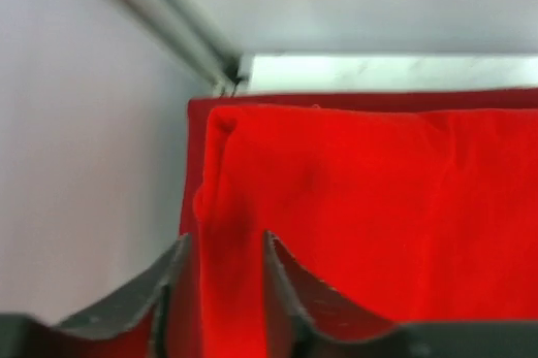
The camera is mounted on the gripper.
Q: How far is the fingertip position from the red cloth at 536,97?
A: Close to 8.2 inches.
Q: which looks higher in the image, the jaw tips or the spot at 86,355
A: The jaw tips are higher in the image.
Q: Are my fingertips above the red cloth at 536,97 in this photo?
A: No.
